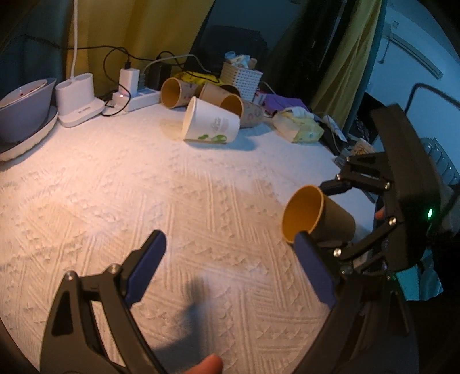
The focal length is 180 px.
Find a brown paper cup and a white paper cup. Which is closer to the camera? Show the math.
Brown paper cup: at (310, 212), depth ≈ 20.1 cm
White paper cup: at (206, 122), depth ≈ 24.7 cm
Depths: 20.1 < 24.7
Closer to the camera: brown paper cup
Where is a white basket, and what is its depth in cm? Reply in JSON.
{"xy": [246, 79], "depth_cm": 45.0}
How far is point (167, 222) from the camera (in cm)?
16.4
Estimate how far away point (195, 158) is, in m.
0.250
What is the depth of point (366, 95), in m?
1.203
